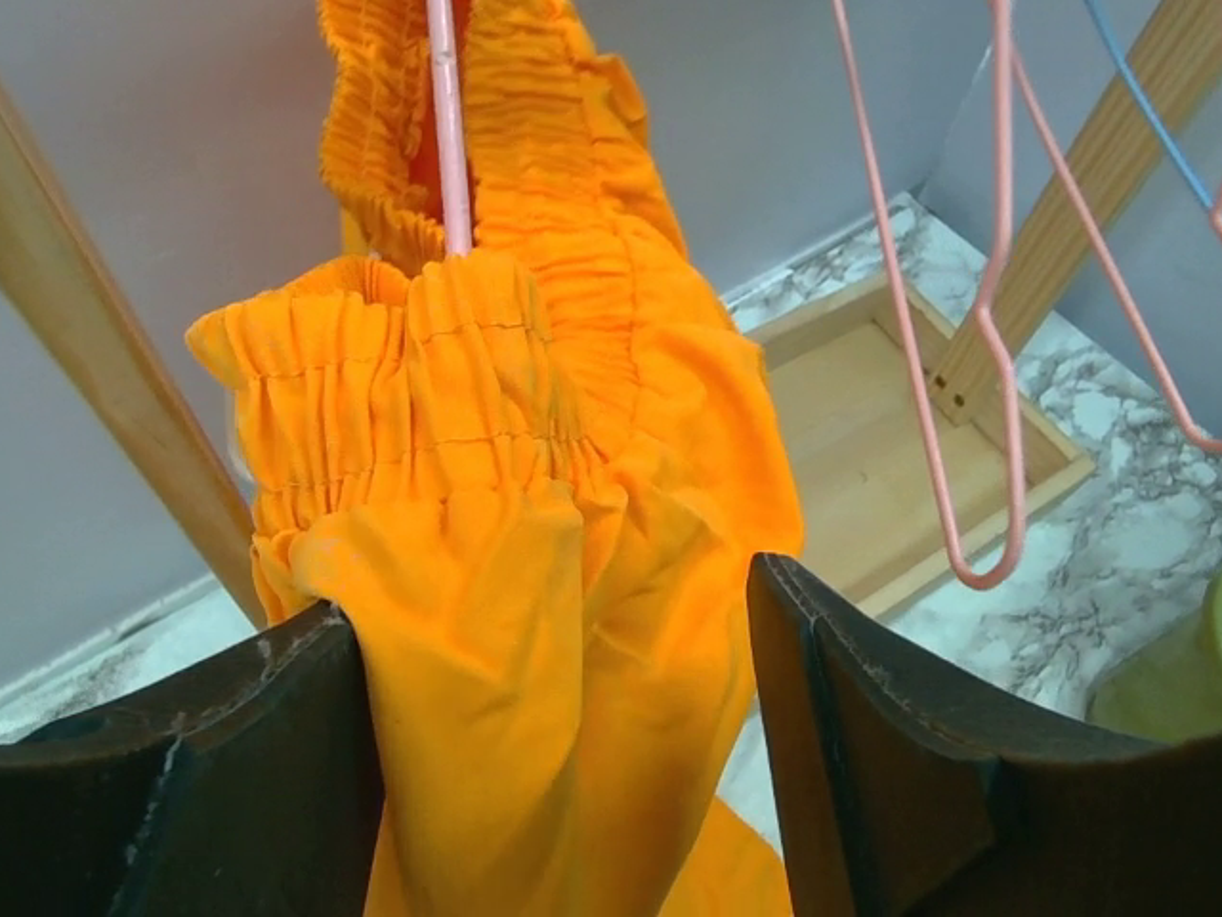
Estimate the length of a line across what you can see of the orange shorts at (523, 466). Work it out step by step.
True size ≈ 10.6 cm
Opposite edges: (252, 541), (770, 399)
Size in the image = √((770 - 252)² + (541 - 399)²) = 537 px
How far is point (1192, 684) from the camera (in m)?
0.45
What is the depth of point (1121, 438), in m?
0.70
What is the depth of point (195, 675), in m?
0.09
